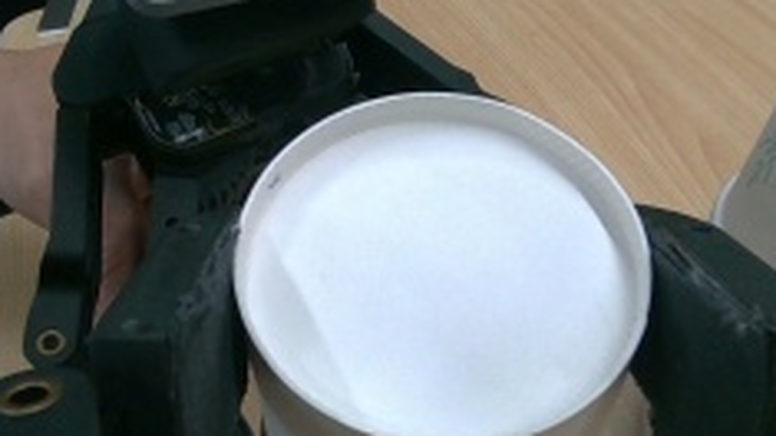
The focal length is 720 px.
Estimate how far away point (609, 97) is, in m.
0.37
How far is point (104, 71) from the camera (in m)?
0.15
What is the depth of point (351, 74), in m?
0.16
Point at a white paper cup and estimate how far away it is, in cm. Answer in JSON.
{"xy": [444, 259], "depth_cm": 8.5}
